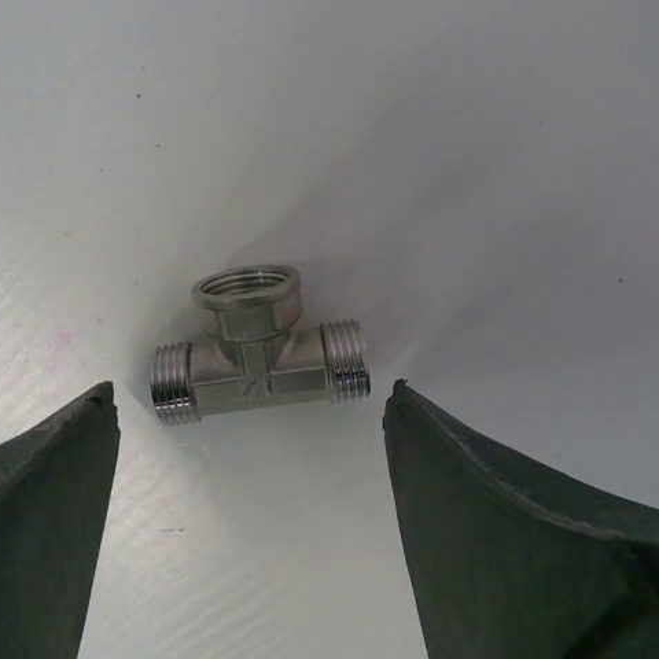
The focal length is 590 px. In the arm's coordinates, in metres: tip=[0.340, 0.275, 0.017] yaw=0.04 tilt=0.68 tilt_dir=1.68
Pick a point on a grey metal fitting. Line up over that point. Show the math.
Grey metal fitting: at (268, 364)
Where the gripper would land: (252, 396)
Error right in the image ≈ 0.004 m
Error up in the image ≈ 0.012 m
Image right, in the arm's axes = (cos(yaw), sin(yaw)) = (cos(0.04), sin(0.04)) = (0.999, 0.040)
Image up, in the arm's axes = (-sin(yaw), cos(yaw)) = (-0.040, 0.999)
Move = error right × image right + error up × image up = 0.004 × (0.999, 0.040) + 0.012 × (-0.040, 0.999) = (0.004, 0.012) m
Target = tip + move = (0.340, 0.275) + (0.004, 0.012) = (0.344, 0.287) m
Distance to move = √(0.004² + 0.012²) = 0.013 m
Lined up before moving (within 0.02 m)? 0.013 < 0.02, so yes
